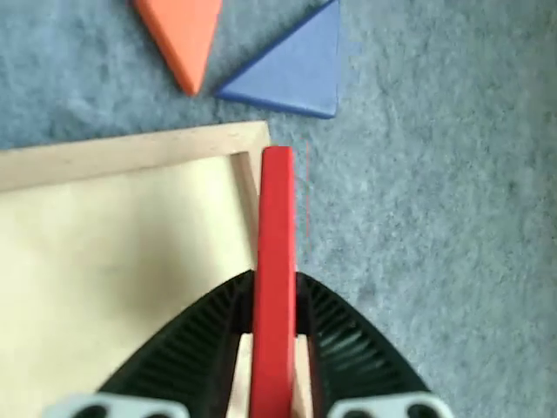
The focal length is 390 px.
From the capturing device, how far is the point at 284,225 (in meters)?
0.09

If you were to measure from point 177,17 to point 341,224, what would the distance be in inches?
3.66

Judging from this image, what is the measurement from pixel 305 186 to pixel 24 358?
0.330 feet

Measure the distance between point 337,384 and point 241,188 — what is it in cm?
7.2

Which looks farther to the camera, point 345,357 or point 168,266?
point 168,266

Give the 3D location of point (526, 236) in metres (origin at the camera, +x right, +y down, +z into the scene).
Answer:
(0.141, 0.016, 0.233)

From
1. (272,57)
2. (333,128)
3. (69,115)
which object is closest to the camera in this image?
(69,115)

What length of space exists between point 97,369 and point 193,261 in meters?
0.04

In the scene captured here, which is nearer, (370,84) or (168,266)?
(168,266)

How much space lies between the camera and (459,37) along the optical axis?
0.20 meters

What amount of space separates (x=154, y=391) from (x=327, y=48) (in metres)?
0.12

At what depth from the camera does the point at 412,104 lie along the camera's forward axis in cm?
18.0

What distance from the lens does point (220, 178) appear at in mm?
129

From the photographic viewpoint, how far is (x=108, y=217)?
11.1 cm

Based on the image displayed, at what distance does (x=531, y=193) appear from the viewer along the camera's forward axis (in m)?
0.23

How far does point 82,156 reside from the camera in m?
0.10

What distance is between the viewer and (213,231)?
5.03 inches

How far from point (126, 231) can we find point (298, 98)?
71 mm

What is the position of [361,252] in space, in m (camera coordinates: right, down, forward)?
(0.031, 0.018, 0.165)

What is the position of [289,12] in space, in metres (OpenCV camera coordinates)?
(0.000, -0.072, 0.145)

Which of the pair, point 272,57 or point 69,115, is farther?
point 272,57

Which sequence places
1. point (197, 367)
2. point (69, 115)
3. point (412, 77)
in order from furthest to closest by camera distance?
point (412, 77) → point (69, 115) → point (197, 367)

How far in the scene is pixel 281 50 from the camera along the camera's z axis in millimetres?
132
